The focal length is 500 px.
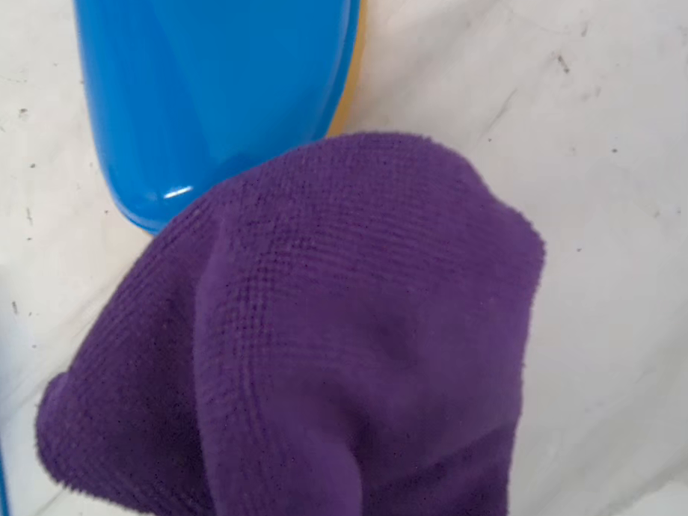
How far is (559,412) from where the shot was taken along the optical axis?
0.469 feet

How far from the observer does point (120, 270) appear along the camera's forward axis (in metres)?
0.170

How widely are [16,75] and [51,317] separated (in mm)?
91

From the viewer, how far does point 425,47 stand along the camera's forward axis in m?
0.157

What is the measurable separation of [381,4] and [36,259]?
0.484 feet

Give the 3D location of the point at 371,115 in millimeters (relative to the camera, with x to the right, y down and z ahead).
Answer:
(8, -43, 158)

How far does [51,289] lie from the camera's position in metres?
0.174

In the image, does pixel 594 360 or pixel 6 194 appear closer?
pixel 594 360

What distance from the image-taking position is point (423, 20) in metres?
0.157

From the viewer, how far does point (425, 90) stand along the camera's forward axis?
0.511ft

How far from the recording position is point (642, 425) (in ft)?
0.458

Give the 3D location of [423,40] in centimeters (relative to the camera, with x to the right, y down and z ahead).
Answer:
(2.4, -6.4, 15.7)

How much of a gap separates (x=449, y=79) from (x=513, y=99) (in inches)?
0.77

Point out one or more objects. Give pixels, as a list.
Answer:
- cloth (342, 332)

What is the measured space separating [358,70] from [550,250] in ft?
0.244

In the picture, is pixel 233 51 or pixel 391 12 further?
pixel 391 12

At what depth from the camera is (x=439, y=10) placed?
157mm

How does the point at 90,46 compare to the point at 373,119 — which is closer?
the point at 90,46
